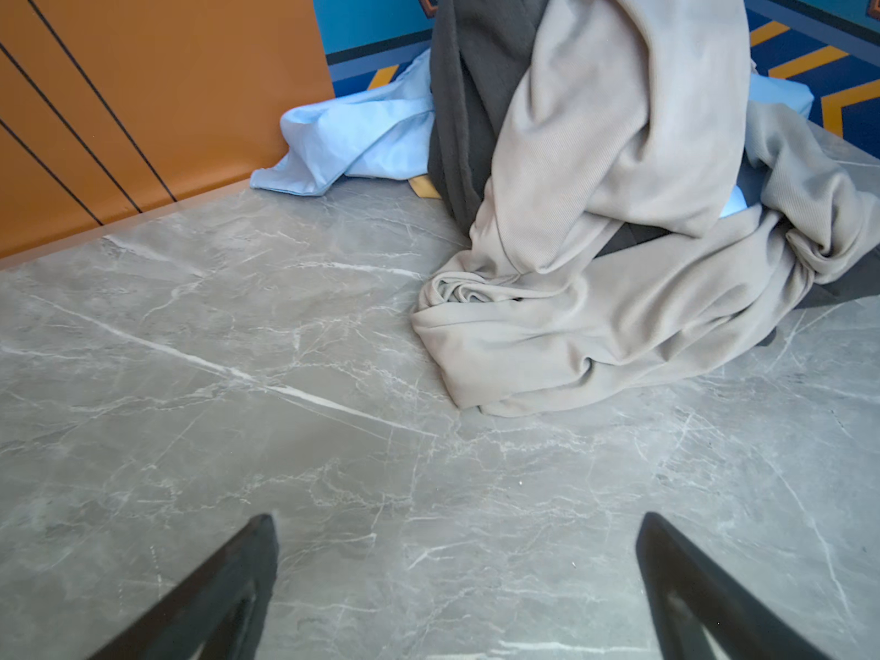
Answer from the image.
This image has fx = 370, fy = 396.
how about the cloth located at column 363, row 133, up or down from the tool axis in the gripper cam?
A) up B) down
A)

Relative to the hand, does the cloth located at column 363, row 133 fall on the left or right?
A) left B) right
A)

Does the light grey garment located at column 546, row 326 appear on the left or right relative to the tool tip?
A) left B) right
B)

Would the hand remain short of the light grey garment located at column 546, row 326 following a 10 cm forward move along its axis?
A) Yes B) No
A)

